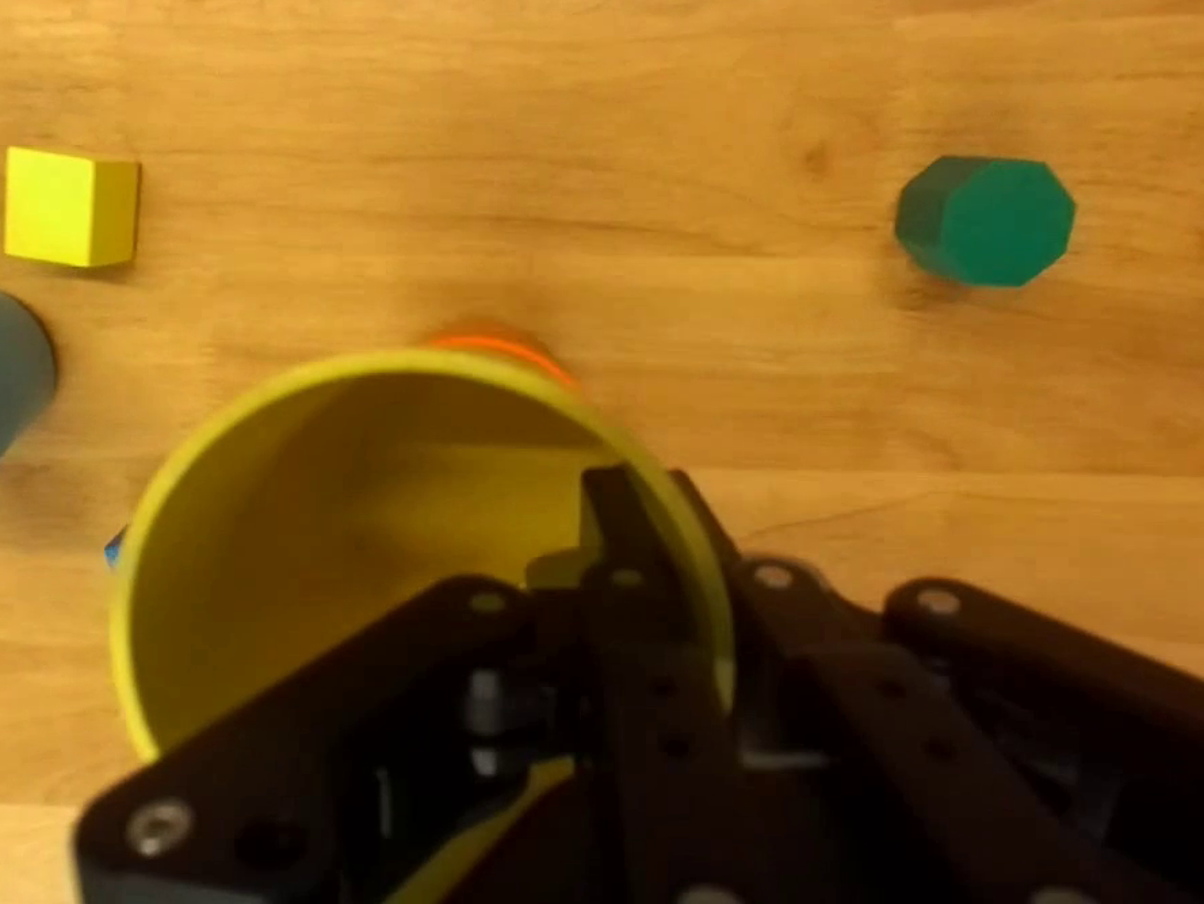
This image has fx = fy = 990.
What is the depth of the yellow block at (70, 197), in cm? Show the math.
Physical span ~ 3.4 cm
Edges: (62, 263), (76, 157)
Span in the image = sqrt((76 - 62)**2 + (263 - 157)**2) = 107 px
Distance from the camera = focal length * physical span / span in the image = 990 * 3.4 / 107 = 31.5 cm
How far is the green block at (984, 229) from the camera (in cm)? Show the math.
Physical span ~ 3.7 cm
Edges: (981, 285), (988, 158)
Span in the image = sqrt((988 - 981)**2 + (285 - 158)**2) = 127 px
Distance from the camera = focal length * physical span / span in the image = 990 * 3.7 / 127 = 28.8 cm
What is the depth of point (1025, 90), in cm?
32.0
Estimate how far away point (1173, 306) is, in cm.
33.7
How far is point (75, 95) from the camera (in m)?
0.335
